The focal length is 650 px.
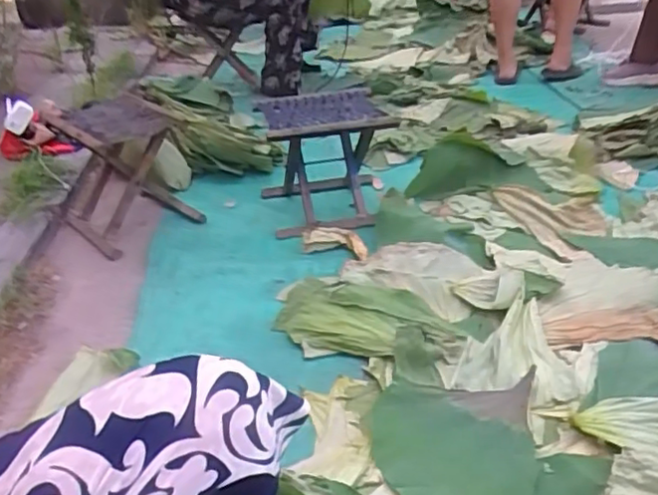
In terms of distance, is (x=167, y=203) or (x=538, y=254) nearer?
(x=538, y=254)

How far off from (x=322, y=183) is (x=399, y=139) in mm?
355

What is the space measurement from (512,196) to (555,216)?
12.2cm

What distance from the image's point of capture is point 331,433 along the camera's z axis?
1029 mm

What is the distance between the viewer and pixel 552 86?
252.8 centimetres

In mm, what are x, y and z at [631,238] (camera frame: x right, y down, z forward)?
(673, -20, 1452)

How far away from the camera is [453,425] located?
1.003m

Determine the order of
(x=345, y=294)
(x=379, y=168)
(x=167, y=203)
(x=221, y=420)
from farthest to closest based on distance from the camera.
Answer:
(x=379, y=168) > (x=167, y=203) > (x=345, y=294) > (x=221, y=420)

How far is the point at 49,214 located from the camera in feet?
5.177

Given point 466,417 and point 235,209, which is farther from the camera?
point 235,209

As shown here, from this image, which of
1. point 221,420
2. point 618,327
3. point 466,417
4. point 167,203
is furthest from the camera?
point 167,203

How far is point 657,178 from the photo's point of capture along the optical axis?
1766 mm

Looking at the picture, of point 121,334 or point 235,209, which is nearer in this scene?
point 121,334

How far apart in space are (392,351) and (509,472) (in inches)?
11.92

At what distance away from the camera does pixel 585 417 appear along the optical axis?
3.144ft

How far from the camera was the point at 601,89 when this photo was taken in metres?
2.448

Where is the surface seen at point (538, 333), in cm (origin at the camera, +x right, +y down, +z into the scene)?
(37.7, 15.4, 117.1)

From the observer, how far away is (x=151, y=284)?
137.9cm

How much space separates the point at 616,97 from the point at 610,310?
1.503m

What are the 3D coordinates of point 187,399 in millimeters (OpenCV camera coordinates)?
(-89, 96, 403)

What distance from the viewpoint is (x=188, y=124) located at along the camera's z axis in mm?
1781

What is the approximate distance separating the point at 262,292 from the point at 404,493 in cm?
54.9

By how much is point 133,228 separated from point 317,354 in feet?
1.978
